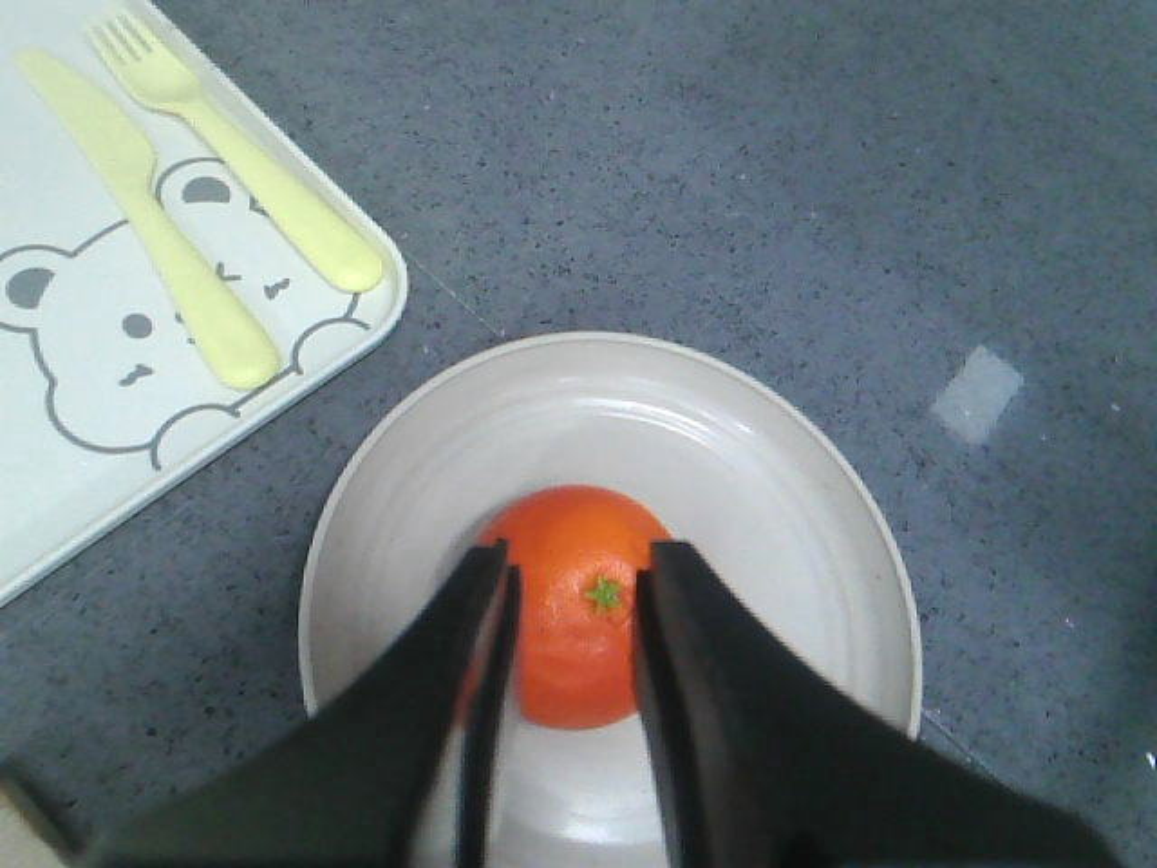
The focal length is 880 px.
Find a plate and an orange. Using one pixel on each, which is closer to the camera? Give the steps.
Plate: at (640, 416), depth ≈ 33.3 cm
Orange: at (581, 541), depth ≈ 25.1 cm
Compare the depths: 25.1 < 33.3
Closer: orange
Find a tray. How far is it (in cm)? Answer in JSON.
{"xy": [114, 407], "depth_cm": 29.8}
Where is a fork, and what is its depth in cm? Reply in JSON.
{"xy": [158, 80], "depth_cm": 35.3}
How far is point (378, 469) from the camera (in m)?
0.287
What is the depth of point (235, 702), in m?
0.269
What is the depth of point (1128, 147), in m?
0.473
